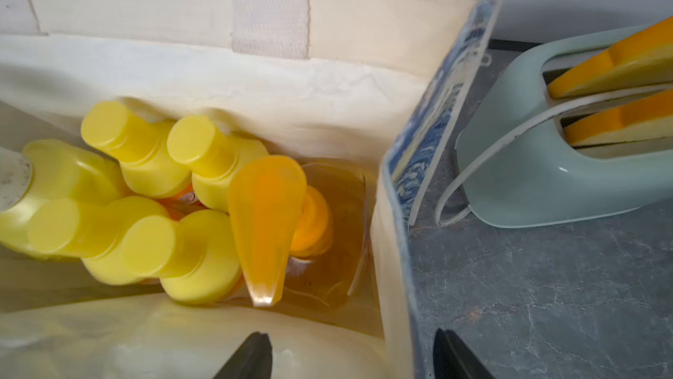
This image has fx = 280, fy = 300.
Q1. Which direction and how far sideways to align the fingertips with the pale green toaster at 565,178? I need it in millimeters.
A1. right by 163 millimeters

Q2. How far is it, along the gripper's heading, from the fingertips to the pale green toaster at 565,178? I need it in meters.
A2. 0.132 meters

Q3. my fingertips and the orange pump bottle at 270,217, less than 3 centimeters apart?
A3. nope

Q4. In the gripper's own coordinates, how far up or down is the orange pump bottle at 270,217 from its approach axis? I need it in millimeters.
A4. up by 30 millimeters

